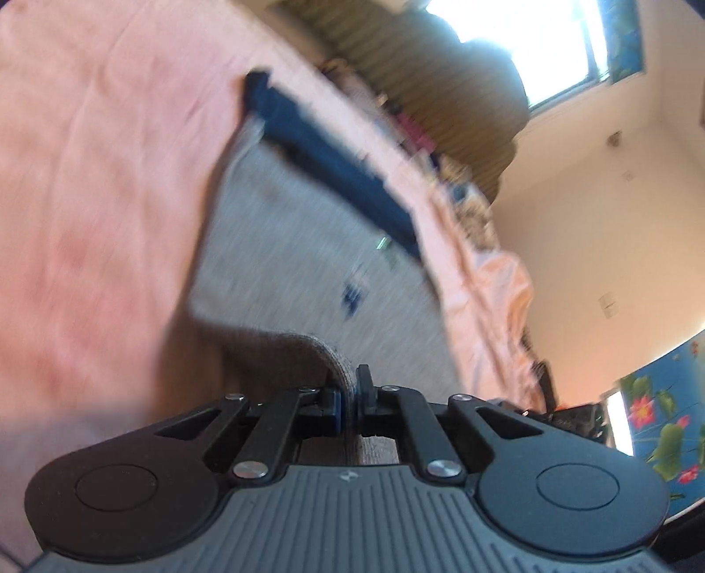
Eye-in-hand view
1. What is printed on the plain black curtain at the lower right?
The curtain is blue with flowers and leaves, not plain black.
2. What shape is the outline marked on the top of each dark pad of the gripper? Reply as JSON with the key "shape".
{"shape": "oval"}
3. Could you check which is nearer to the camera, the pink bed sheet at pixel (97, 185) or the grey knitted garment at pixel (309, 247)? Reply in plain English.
Looks like the pink bed sheet.
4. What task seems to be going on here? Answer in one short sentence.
The gripper seems to be folding or moving a piece of clothing on a bed.
